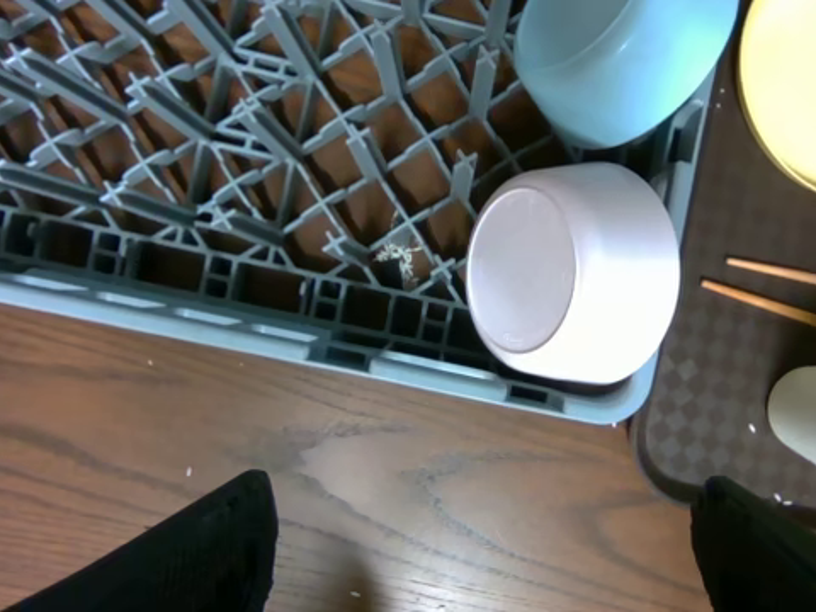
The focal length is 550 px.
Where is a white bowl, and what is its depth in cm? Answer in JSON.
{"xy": [577, 271], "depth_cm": 23.6}
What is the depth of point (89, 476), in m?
0.344
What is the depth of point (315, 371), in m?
0.354
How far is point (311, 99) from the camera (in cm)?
33.5
